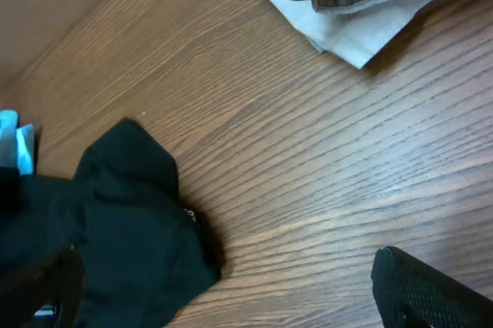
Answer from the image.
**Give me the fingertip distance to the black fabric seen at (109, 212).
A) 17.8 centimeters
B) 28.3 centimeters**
B) 28.3 centimeters

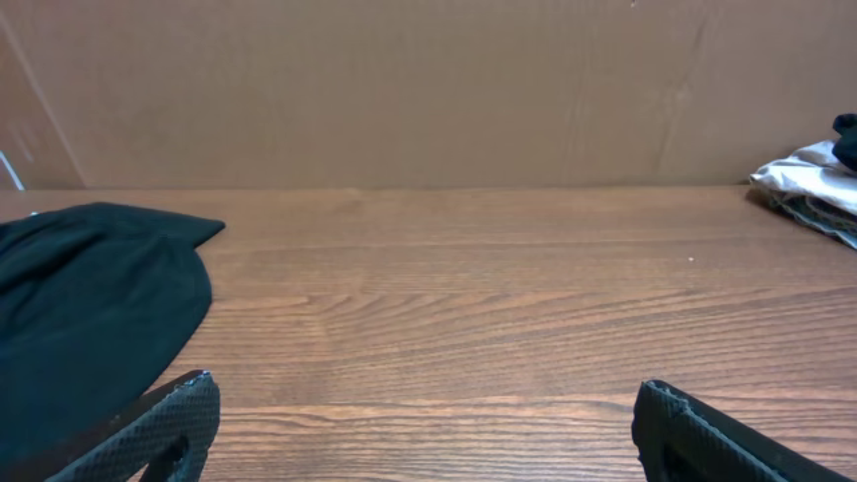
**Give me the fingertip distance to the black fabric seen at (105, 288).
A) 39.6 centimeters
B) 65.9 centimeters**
A) 39.6 centimeters

